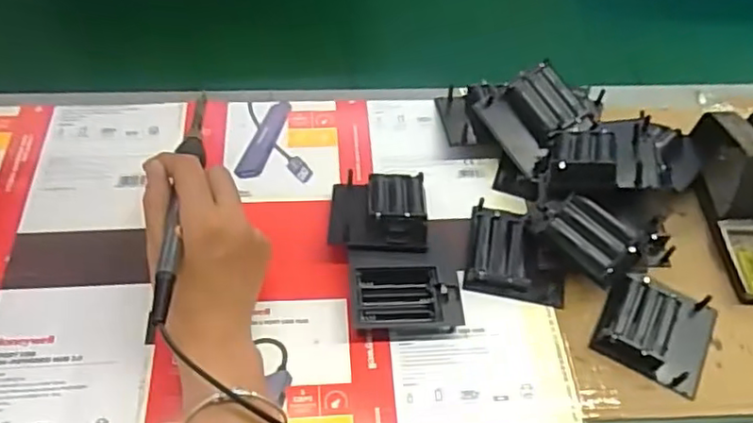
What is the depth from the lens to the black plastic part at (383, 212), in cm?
50.4
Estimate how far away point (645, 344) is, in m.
0.458
